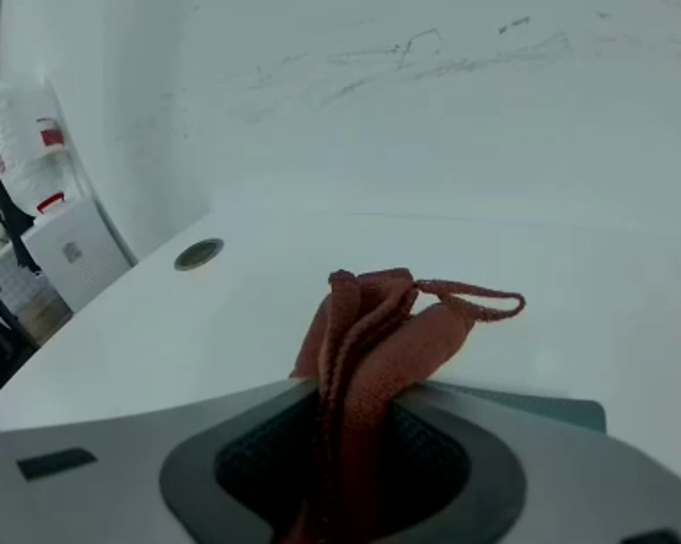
The camera is separated from the red cloth near [376, 326] by 9.8 centimeters.
A straight line from the red cloth near [376, 326] to the point at [270, 82] would be 28.4 centimeters long.
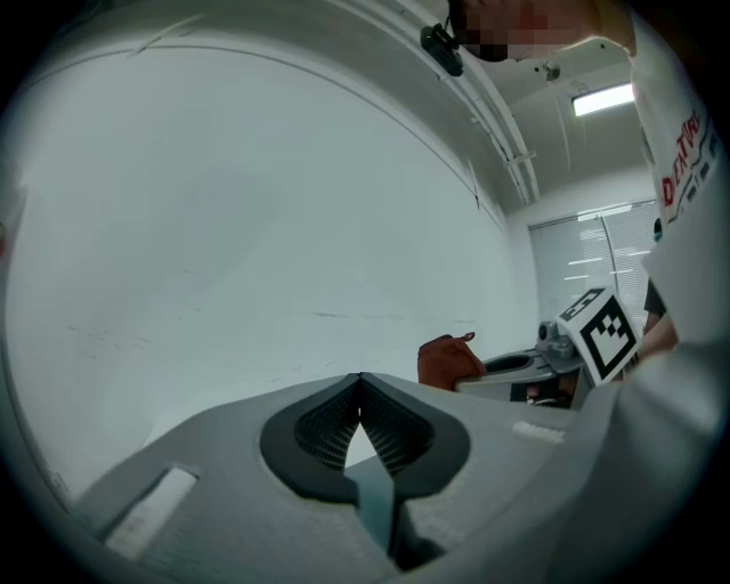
The camera is separated from the point at [405, 185] by 71.3 centimeters.
A straight line from the cloth near [446, 361] to the point at [218, 233] would be 50.0 centimeters long.
